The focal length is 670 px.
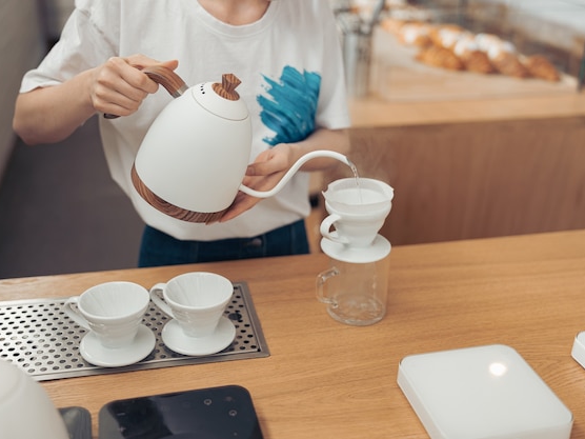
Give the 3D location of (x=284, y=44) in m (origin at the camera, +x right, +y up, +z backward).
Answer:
(-0.01, 0.31, -1.18)

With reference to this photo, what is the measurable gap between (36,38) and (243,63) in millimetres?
4298

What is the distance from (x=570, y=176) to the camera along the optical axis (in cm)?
232

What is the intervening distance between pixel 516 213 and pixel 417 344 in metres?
1.52

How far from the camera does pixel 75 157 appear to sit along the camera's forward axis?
3.86m

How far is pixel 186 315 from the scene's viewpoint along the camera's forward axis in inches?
36.1

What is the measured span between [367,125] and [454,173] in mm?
356

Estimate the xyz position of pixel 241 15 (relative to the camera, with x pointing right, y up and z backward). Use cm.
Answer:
(-9, 36, -116)

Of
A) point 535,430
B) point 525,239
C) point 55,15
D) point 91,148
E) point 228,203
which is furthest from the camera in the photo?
point 55,15

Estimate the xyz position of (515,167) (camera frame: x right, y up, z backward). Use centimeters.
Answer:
(76, 18, -228)

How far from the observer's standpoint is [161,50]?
3.66 feet

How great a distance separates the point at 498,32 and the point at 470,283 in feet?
6.82

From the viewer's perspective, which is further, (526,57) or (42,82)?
(526,57)

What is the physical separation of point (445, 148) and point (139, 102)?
146 centimetres

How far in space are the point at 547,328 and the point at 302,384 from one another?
1.35ft

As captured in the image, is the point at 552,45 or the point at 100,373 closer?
the point at 100,373

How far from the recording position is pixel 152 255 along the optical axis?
1.29m

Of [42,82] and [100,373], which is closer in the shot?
[100,373]

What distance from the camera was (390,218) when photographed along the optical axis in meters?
2.25

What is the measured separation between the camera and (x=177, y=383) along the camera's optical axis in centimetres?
88

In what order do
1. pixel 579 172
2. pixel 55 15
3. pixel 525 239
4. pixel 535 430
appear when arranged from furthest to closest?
pixel 55 15, pixel 579 172, pixel 525 239, pixel 535 430

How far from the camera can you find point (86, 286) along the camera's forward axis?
110cm

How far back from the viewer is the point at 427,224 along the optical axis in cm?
231
